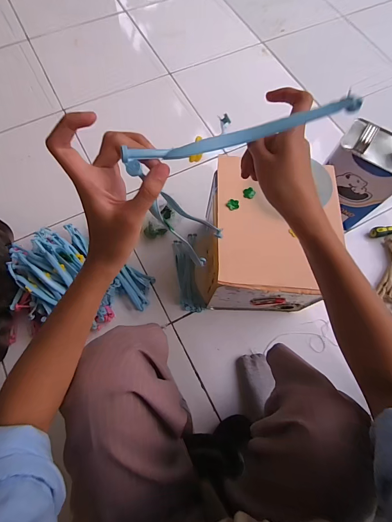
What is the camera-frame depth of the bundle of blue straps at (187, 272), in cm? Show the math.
Opposite edges: (177, 240), (194, 312)
Actual span parallel to the image plane ≈ 19.5 cm
Span in pixels = √((194 - 177)² + (312 - 240)²) = 74 px
Focal length ≈ 280 px
Distance = focal length × actual span / span in pixels = 280 × 19.5 / 74 = 73.8 cm
